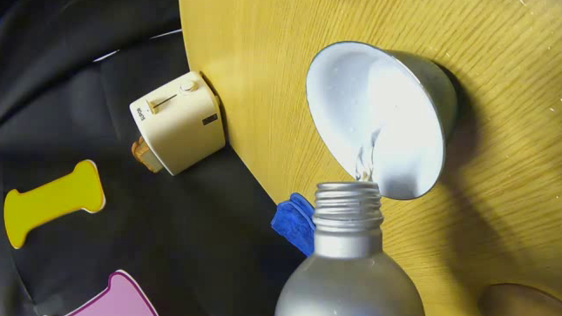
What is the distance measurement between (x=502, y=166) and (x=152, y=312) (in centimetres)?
51.8

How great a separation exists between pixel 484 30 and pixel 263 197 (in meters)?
0.510

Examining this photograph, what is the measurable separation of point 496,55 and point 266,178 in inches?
18.11

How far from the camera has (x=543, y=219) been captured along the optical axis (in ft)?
0.266

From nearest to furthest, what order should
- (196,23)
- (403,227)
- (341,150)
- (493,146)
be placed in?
1. (493,146)
2. (341,150)
3. (403,227)
4. (196,23)

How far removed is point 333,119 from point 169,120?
16.38 inches

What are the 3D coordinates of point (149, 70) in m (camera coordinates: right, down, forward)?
(-0.295, -0.219, 0.535)

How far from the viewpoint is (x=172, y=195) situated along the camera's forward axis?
0.527 meters

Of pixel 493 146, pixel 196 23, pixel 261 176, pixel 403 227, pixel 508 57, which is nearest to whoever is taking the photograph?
pixel 508 57

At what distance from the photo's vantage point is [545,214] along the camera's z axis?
80 millimetres

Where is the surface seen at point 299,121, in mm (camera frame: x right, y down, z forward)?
(16, -40, 268)

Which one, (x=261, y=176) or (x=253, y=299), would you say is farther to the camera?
(x=261, y=176)

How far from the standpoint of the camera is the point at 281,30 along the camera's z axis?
20.1cm

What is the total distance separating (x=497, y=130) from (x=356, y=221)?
7.3 cm

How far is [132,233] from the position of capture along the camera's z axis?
46.0 cm

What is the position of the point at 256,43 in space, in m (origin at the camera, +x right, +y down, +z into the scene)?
(-0.030, -0.125, 0.253)

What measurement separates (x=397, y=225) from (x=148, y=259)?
434mm

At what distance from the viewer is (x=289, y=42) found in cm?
20.1

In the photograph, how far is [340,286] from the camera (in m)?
0.080

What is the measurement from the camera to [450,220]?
0.141 metres

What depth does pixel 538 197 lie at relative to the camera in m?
0.081

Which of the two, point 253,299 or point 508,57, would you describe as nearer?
point 508,57

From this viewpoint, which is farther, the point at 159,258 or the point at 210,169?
the point at 210,169
